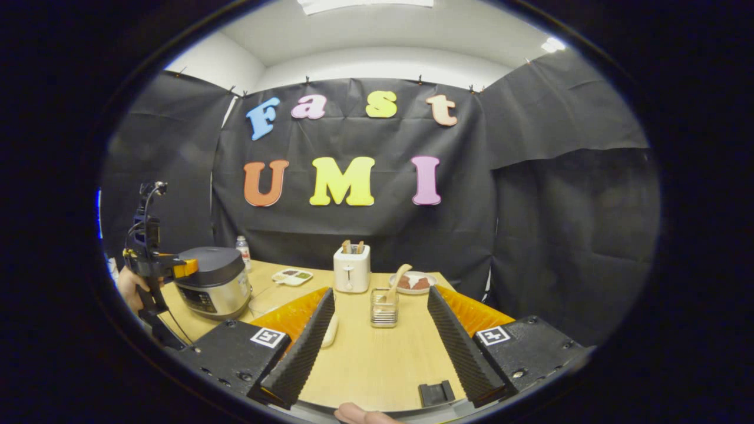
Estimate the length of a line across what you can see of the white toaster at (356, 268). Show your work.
Actual span ≈ 13.0 cm
Edge pixels: (333, 268), (370, 268)
Apparent span = 370 - 333 = 37 px
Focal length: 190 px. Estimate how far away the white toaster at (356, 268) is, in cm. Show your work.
Depth = focal length × actual span / apparent span = 190 × 13.0 / 37 = 66.8 cm
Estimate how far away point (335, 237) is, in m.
0.976
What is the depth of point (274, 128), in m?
0.920
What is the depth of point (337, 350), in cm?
31.4
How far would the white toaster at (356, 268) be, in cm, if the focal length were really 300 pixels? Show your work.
Depth = focal length × actual span / apparent span = 300 × 13.0 / 37 = 105.4 cm
